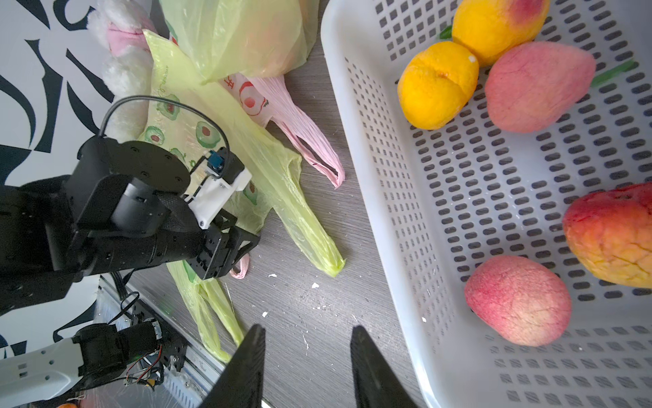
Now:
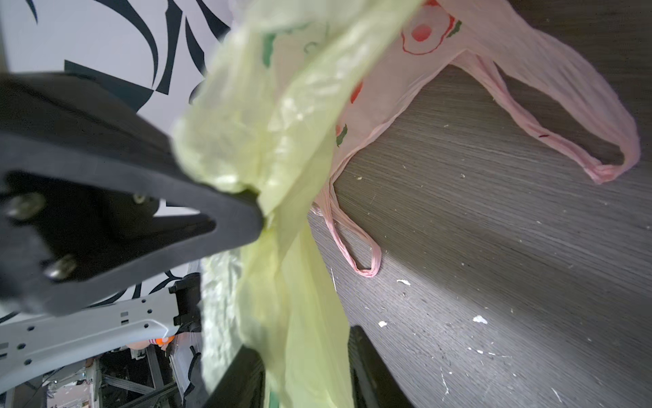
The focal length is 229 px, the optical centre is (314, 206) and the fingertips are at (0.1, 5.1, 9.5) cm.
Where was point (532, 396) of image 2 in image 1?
[345, 325]
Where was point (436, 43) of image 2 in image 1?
[258, 110]
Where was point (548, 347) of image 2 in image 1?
[346, 289]
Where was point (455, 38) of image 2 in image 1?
[267, 108]
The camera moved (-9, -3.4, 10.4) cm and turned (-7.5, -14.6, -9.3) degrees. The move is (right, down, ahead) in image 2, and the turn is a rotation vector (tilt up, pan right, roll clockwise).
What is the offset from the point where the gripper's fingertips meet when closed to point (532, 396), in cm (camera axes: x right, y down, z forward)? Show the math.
Same point in image 1: (345, 325)
Lens distortion: small
With the camera's turn undone = (345, 325) rotated by (7.5, 14.6, 9.3) degrees = (386, 303)
Shift in x = 386 − 532 = -146 px
Pixels from centre = 386 − 314 = 72 px
Depth = (focal length × move right − pixels from centre × move ahead) / shift = (229 × (-9) − 72 × 10.4) / (-146) = (-2061 − 748.8) / (-146) = -2809.8 / (-146) = 19.2 cm
Right of the camera ≈ 18.4 cm
Down from the camera ≈ 14.9 cm
Offset = (right, down, depth) − fingertips = (18.4, 14.9, 19.2) − (0.1, 5.1, 9.5) = (18.3, 9.8, 9.7) cm
Between the fingers? no
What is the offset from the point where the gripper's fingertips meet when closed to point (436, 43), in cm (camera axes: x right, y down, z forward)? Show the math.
Same point in image 1: (258, 110)
Lens distortion: small
With the camera's turn undone = (258, 110) rotated by (7.5, 14.6, 9.3) degrees = (335, 71)
Shift in x = 335 − 436 = -101 px
Pixels from centre = 335 − 314 = 21 px
Depth = (focal length × move right − pixels from centre × move ahead) / shift = (229 × (-9) − 21 × 10.4) / (-101) = (-2061 − 218.4) / (-101) = -2279.4 / (-101) = 22.6 cm
Right of the camera ≈ 12.1 cm
Down from the camera ≈ -15.0 cm
Offset = (right, down, depth) − fingertips = (12.1, -15.0, 22.6) − (0.1, 5.1, 9.5) = (12.0, -20.1, 13.1) cm
Between the fingers? no
